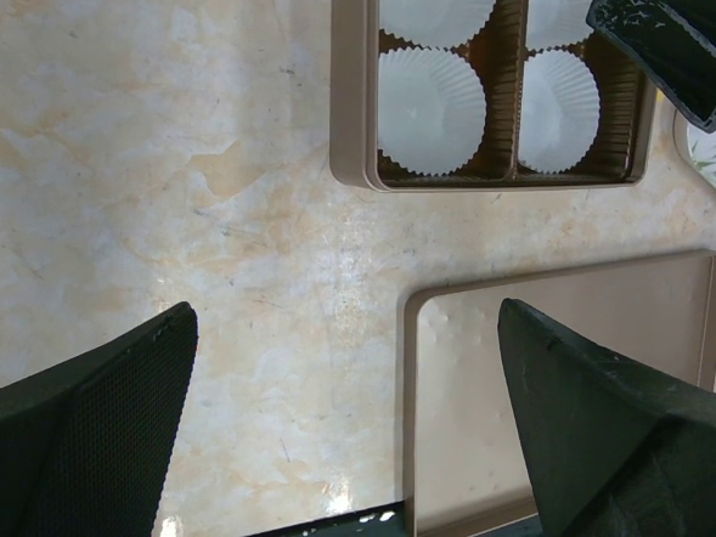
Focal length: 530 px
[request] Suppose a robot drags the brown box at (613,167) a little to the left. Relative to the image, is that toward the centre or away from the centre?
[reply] toward the centre
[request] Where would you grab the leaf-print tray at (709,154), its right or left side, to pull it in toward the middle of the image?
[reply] left
